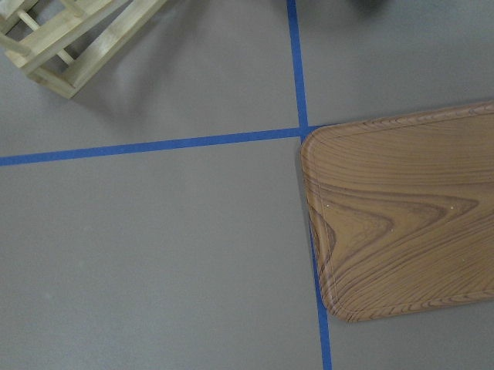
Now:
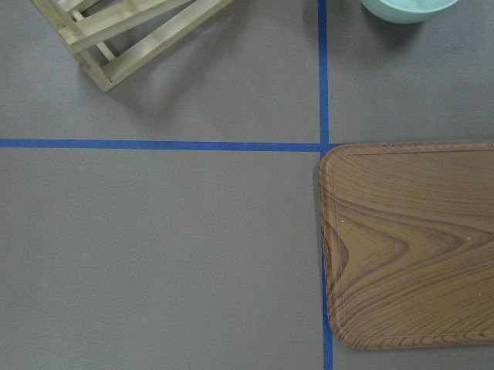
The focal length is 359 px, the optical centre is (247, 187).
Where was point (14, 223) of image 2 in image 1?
[5, 244]
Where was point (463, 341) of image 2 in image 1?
[448, 304]
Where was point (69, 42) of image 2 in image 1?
[19, 65]
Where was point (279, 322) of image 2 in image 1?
[275, 306]
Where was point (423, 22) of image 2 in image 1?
out of view
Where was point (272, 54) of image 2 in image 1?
[240, 34]
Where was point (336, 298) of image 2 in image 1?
[328, 279]
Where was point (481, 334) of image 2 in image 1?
[465, 296]
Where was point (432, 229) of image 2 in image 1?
[416, 203]
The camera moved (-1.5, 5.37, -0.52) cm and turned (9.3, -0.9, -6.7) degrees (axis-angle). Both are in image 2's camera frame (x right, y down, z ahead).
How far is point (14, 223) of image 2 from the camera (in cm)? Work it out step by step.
Same point in image 1: (5, 244)
Lens distortion: small
Corrected for the turn = (5, 244) rotated by (-9.3, 0.9, 6.7) degrees = (-3, 275)
Shift in y = 275 − 223 = 52 px
Pixels from centre = 275 − 187 = 88 px
Depth = (focal length × move down − pixels from centre × move ahead) ÷ shift = (359 × 5.37 − 88 × (-0.52)) ÷ 52 = (1927.83 − (-45.76)) ÷ 52 = 1973.59 ÷ 52 = 38.0 cm
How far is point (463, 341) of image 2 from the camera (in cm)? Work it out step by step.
Same point in image 1: (448, 304)
Lens distortion: small
Corrected for the turn = (448, 304) rotated by (-9.3, 0.9, 6.7) degrees = (451, 400)
Shift in y = 400 − 341 = 59 px
Pixels from centre = 400 − 187 = 213 px
Depth = (focal length × move down − pixels from centre × move ahead) ÷ shift = (359 × 5.37 − 213 × (-0.52)) ÷ 59 = (1927.83 − (-110.76)) ÷ 59 = 2038.59 ÷ 59 = 34.6 cm
